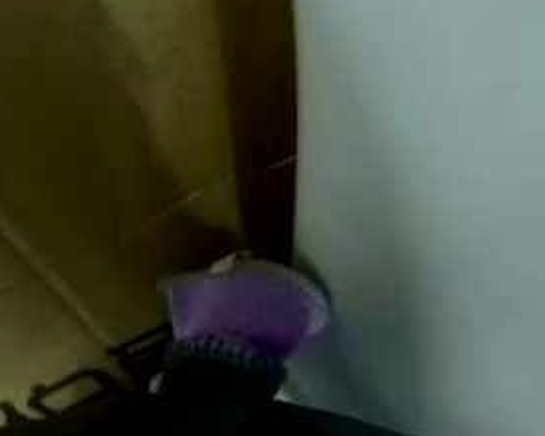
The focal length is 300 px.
For point column 151, row 179 versus point column 102, row 329, closer to the camera is point column 151, row 179.
Of the two, point column 62, row 230 and point column 22, row 413, the farther is point column 22, row 413.
The scene depth at point column 288, row 56 is 0.098 meters.
The Euclidean distance from point column 339, row 240 to point column 22, row 413 measures 0.181 meters.
